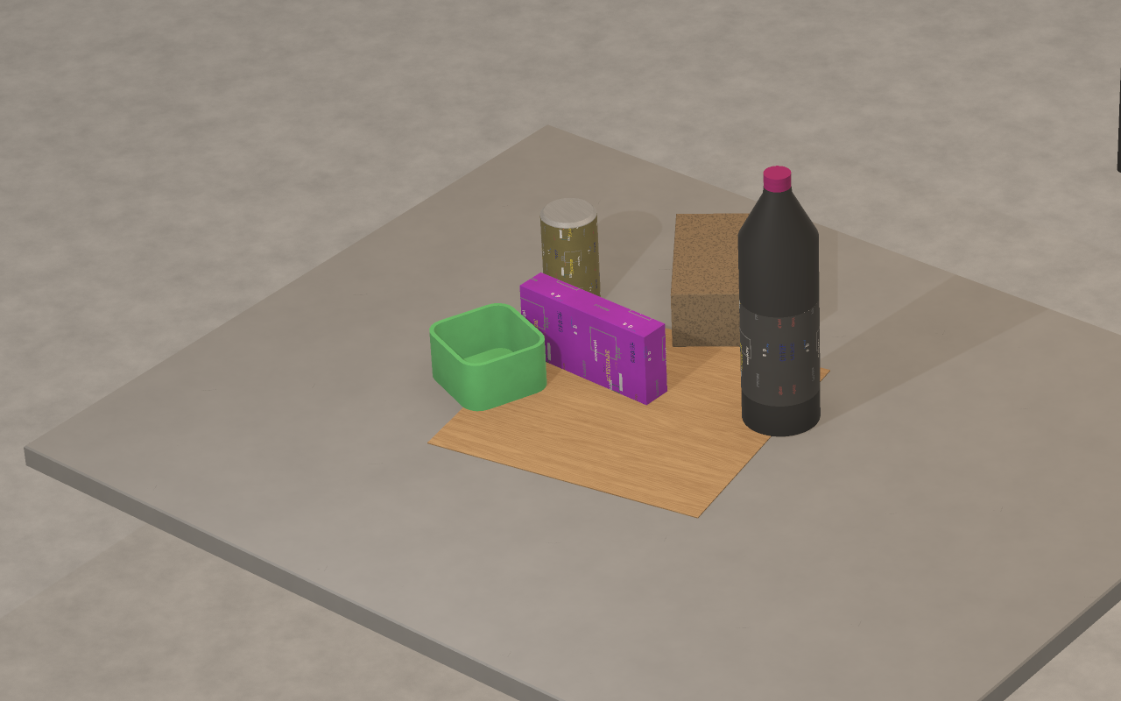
What depth would a depth sensor at the camera report for the spot at pixel (311, 208)?
A. 22.01 m B. 14.49 m C. 6.27 m D. 9.53 m
Answer:
C
Is the box located at (597, 338) less than 3 m away from where the picture was taken?
A. No B. Yes
Answer:
A
Tell me: the spot at pixel (919, 160) or the bin located at (488, 357), which is nearer the camera?
A. the spot at pixel (919, 160) B. the bin located at (488, 357)
Answer:
B
Find the distance between the bottle located at (779, 312) and the camera.
A. 4.27 m B. 2.22 m C. 1.16 m D. 8.21 m
Answer:
A
How far away from the viewer does the spot at pixel (97, 3) sit?
A. 6.92 m B. 3.83 m C. 12.48 m D. 2.12 m
Answer:
A
So how far away from us is the can located at (571, 243) in this picture?
A. 3.09 m B. 4.55 m C. 6.68 m D. 9.82 m
Answer:
B
Which is nearer in depth, the spot at pixel (747, 187) or the spot at pixel (486, 695)?
A. the spot at pixel (747, 187) B. the spot at pixel (486, 695)
Answer:
B
